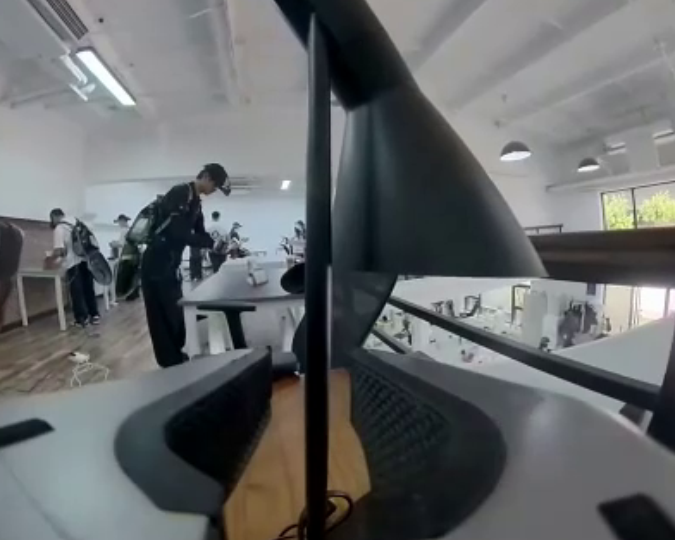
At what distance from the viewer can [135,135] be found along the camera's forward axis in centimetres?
341.8

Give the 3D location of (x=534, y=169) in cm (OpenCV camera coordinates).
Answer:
(502.3, -232.3, 547.0)

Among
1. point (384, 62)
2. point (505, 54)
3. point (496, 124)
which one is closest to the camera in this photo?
point (384, 62)

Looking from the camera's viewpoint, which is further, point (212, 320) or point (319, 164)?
point (212, 320)

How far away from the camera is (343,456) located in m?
0.355

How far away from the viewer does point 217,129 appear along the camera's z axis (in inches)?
150.73

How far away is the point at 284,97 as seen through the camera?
3975 mm

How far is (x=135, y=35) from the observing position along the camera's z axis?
173.2 cm

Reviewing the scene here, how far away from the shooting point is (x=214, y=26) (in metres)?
1.893

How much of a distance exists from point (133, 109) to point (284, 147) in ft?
9.611

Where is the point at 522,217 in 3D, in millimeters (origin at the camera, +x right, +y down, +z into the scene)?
(4490, -1119, 5585)

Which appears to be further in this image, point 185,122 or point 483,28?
point 185,122

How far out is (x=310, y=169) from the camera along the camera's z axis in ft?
0.392

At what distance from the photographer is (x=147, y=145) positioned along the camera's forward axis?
11.624ft

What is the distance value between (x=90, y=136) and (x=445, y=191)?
5.943 m

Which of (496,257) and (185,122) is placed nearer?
(496,257)

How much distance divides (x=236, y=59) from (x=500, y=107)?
516.9cm

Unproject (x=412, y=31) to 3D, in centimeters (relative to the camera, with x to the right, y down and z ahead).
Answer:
(115.8, -327.6, 270.9)

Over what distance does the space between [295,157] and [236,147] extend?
1068 millimetres

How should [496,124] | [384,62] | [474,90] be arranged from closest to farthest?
1. [384,62]
2. [474,90]
3. [496,124]

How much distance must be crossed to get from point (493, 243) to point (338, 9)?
0.473 ft

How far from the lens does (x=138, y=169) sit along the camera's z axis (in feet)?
11.855

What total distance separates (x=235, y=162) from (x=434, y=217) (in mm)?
4711
